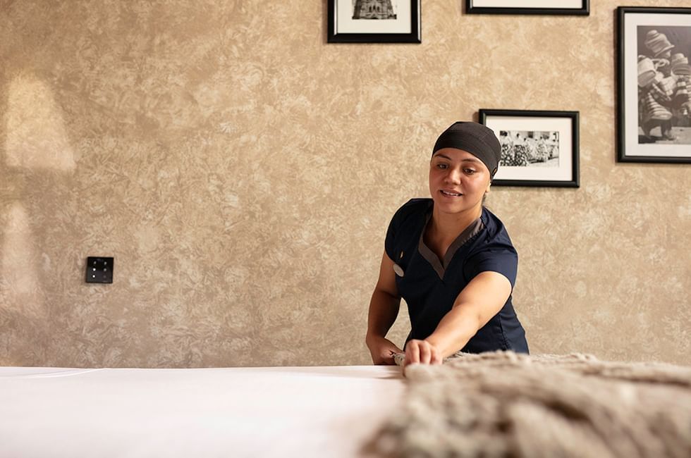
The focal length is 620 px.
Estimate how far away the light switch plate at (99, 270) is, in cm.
246.1
